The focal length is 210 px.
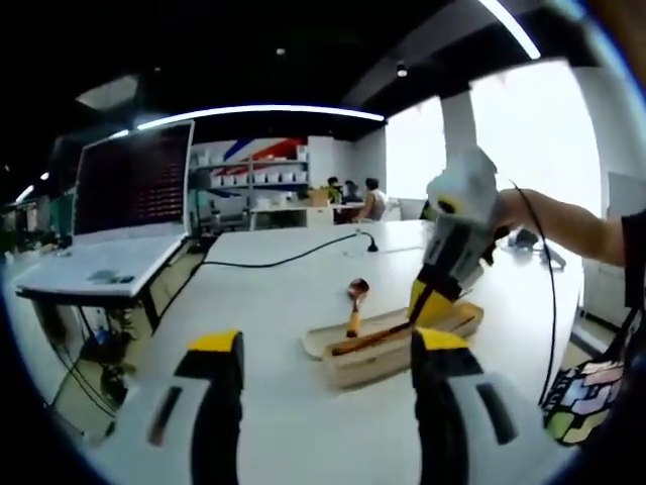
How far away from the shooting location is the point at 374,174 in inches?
188.64

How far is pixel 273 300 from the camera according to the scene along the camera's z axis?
1.156 ft

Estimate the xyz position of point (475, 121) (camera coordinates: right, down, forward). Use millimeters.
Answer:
(2054, -1651, 2061)

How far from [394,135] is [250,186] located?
11.183ft

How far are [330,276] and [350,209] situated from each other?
127.46 inches

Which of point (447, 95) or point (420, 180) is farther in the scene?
point (420, 180)

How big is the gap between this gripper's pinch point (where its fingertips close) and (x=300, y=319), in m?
0.19

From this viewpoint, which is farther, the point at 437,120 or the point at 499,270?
the point at 437,120

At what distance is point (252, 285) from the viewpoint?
1.349 feet

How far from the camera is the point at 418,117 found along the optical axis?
3.16 metres

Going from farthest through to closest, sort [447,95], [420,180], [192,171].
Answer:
[192,171], [420,180], [447,95]

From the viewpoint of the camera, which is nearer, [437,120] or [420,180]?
[437,120]

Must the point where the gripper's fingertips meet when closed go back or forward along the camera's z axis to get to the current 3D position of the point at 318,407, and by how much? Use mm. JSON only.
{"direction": "forward", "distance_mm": 20}

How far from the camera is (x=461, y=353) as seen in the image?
7.4 centimetres

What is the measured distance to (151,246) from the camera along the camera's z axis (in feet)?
0.80

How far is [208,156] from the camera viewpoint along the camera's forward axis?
415.2 cm

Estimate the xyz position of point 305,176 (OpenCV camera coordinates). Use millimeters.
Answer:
(-577, -1562, 5000)

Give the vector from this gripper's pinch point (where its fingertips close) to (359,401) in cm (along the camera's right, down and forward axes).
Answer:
(3.1, 9.7, 2.6)

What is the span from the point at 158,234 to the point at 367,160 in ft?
17.16

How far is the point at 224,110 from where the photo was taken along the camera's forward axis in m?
3.02

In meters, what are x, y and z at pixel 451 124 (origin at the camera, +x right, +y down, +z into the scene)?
(1.858, -1.741, 2.444)

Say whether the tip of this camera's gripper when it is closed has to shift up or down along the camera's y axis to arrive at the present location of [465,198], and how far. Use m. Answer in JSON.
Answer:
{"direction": "up", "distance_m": 0.090}

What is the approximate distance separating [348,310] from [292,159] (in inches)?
204.36

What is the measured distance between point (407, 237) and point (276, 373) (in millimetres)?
790

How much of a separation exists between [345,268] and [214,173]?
5.12 m

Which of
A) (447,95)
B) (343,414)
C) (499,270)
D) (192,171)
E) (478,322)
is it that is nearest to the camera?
(343,414)

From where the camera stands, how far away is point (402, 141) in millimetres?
3732
